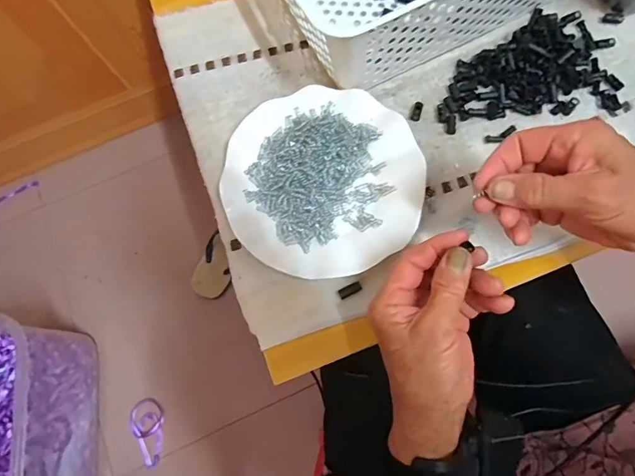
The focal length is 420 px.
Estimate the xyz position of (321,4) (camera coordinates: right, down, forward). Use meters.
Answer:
(0.005, -0.258, 0.452)

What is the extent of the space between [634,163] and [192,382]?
827 millimetres

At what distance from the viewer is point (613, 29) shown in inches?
16.23

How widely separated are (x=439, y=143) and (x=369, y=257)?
0.449 ft

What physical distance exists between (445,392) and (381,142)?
0.229m

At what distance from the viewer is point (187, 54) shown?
453 mm

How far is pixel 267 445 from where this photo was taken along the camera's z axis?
85.2 centimetres

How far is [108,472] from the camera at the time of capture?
820 millimetres

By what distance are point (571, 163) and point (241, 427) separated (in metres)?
0.776

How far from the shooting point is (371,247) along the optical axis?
14.80 inches

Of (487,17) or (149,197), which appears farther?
(149,197)

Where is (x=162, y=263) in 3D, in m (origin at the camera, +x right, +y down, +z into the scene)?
(-0.329, 0.053, 0.913)

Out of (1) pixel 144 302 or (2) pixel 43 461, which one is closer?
(2) pixel 43 461

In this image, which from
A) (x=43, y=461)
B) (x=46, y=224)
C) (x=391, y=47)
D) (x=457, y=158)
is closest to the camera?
(x=391, y=47)

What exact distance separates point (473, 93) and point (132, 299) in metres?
0.788

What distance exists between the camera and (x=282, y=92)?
433 millimetres

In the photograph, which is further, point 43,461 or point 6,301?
point 6,301

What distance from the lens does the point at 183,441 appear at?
32.89 inches

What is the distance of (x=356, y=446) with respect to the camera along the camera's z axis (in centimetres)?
40.6

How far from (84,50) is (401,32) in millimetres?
636

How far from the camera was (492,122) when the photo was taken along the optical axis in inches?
15.88

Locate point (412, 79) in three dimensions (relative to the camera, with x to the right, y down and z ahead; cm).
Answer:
(9.8, -16.3, 42.0)

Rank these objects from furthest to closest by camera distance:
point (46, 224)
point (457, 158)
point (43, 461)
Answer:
point (46, 224) → point (43, 461) → point (457, 158)
